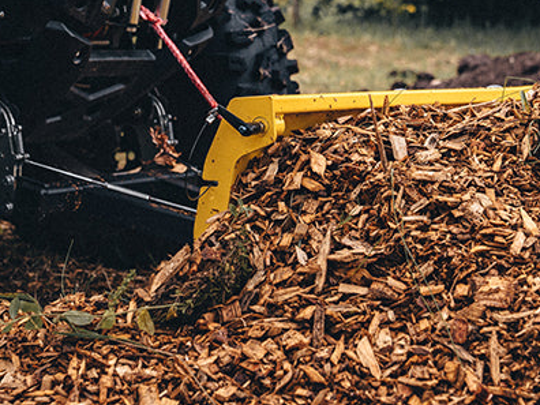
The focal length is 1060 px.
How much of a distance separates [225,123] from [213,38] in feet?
2.53

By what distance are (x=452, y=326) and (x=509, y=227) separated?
400 mm

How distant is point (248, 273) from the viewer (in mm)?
2702

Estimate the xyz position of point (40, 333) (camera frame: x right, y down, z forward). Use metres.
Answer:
(-0.53, 0.30, 2.45)

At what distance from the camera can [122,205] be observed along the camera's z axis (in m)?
3.17

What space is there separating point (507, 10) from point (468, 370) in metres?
11.7

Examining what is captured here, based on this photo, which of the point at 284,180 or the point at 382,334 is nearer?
the point at 382,334

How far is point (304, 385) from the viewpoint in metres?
2.33

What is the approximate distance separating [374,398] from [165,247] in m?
1.66

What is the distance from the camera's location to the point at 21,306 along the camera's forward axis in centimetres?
254

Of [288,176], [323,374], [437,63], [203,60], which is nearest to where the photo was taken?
[323,374]

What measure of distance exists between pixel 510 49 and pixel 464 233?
8.86 metres

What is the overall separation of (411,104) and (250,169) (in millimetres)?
555

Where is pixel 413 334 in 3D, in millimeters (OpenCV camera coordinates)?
(323, 295, 2391)

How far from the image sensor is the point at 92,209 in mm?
3198

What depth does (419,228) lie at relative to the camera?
104 inches

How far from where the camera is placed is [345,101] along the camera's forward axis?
118 inches

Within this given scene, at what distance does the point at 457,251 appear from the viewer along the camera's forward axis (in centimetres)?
256

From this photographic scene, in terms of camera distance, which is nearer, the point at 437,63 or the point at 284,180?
the point at 284,180

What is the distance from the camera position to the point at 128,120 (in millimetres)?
3667

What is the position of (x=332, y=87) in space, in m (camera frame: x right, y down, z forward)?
(0.44, -0.81, 7.43)

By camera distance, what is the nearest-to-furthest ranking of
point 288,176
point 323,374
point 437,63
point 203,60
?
point 323,374, point 288,176, point 203,60, point 437,63
